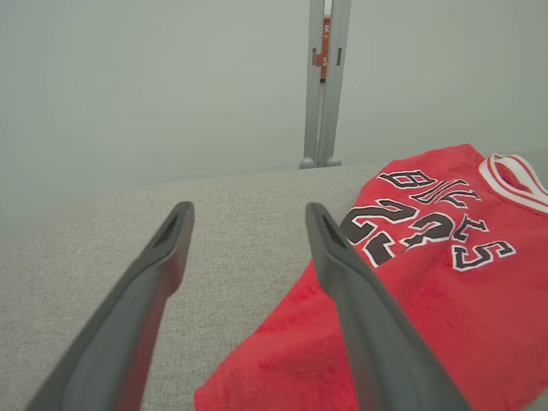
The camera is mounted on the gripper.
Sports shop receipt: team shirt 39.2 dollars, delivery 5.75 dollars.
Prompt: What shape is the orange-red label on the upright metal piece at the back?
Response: Rectangular

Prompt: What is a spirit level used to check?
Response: A spirit level is used to check whether a surface is perfectly horizontal or vertical.

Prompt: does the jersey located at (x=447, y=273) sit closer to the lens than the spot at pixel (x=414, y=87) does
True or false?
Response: True.

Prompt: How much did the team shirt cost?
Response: The team shirt cost 39.2 dollars.

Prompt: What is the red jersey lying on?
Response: A grey textured surface

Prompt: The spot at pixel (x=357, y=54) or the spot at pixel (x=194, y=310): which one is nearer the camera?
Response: The spot at pixel (x=194, y=310).

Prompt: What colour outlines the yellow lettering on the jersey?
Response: The lettering isn't yellow; it is black, outlined in white.

